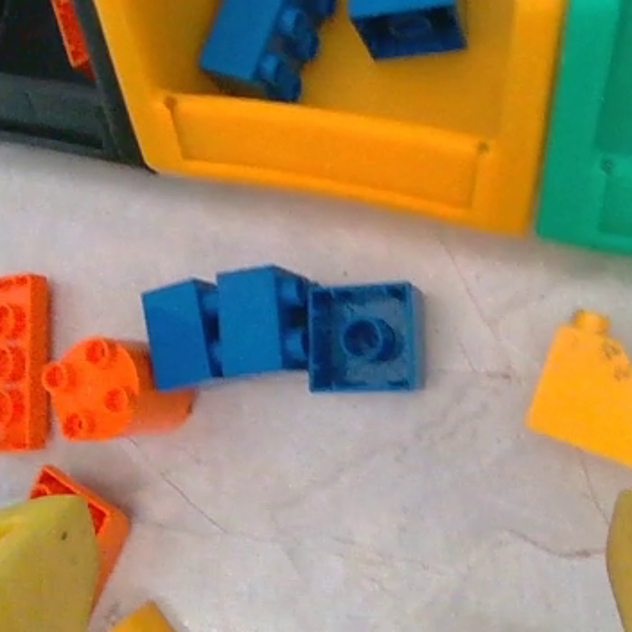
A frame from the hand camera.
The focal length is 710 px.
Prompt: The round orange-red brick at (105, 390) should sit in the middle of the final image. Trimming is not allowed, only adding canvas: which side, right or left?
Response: left

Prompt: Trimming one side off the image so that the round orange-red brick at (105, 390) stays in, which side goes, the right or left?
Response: right

